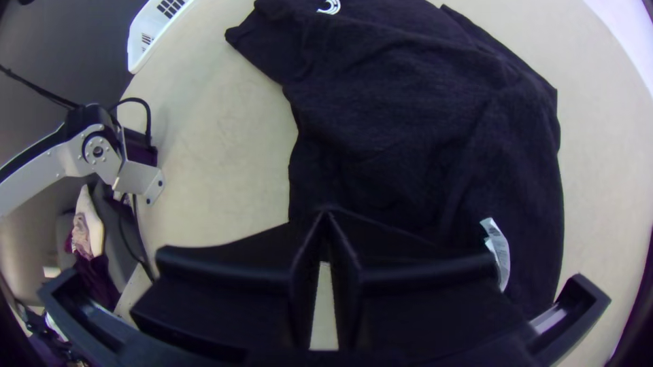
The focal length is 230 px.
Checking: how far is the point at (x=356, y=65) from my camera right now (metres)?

0.153

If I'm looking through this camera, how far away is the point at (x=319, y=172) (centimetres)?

15.8

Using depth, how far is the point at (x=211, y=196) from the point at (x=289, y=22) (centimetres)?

18.8

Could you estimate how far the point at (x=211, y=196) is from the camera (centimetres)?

21.3

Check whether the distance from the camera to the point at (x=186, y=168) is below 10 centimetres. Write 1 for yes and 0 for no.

0

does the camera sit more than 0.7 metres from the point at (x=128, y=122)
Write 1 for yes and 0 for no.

0

